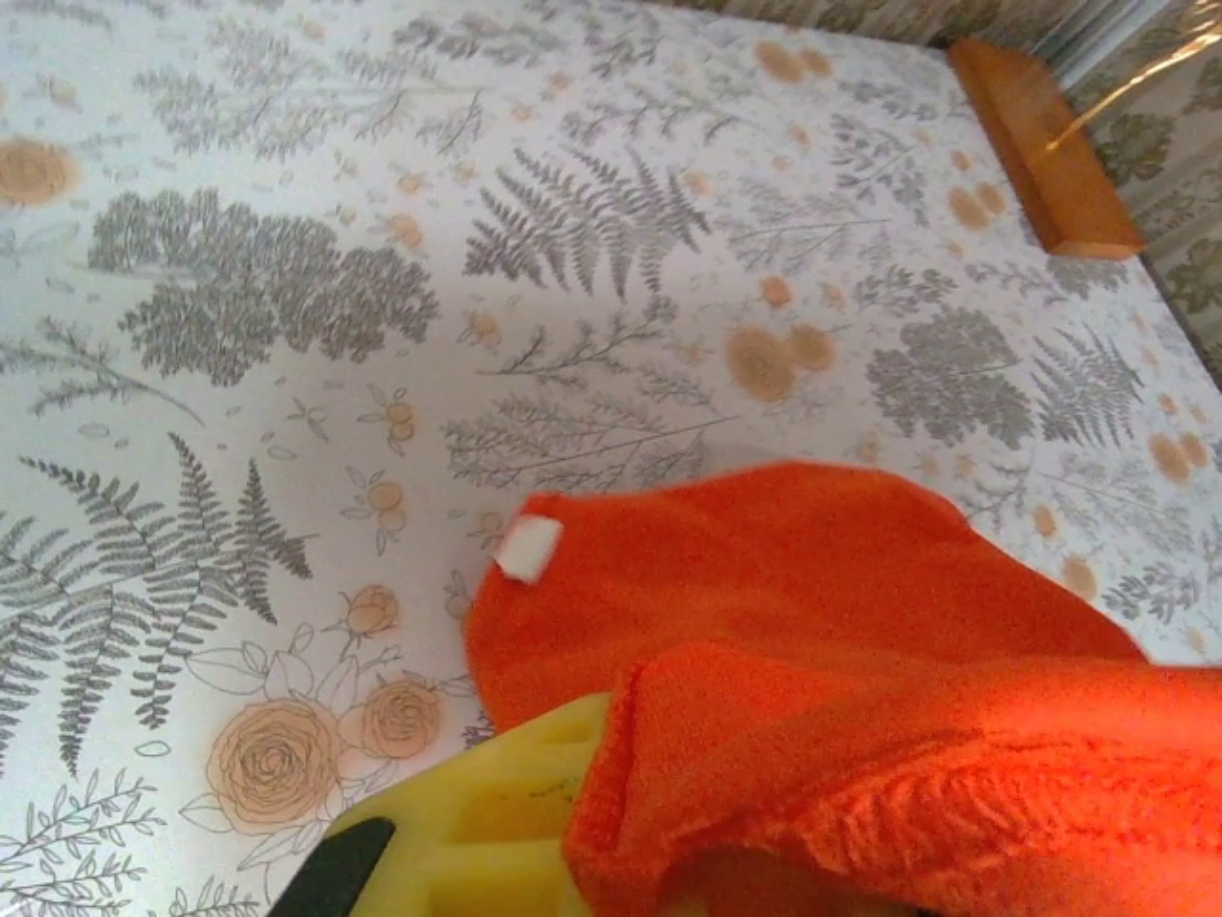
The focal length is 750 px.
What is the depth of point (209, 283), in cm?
29.3
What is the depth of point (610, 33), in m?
0.461
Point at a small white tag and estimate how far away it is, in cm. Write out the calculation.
Location: (524, 554)
Opposite edges: (512, 577), (542, 517)
Apparent size = sqrt((542 - 512)**2 + (577 - 517)**2) = 67 px
Actual size ~ 2.8 cm
Depth = focal length * actual size / apparent size = 750 * 2.8 / 67 = 31.3 cm
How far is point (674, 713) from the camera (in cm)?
8.4
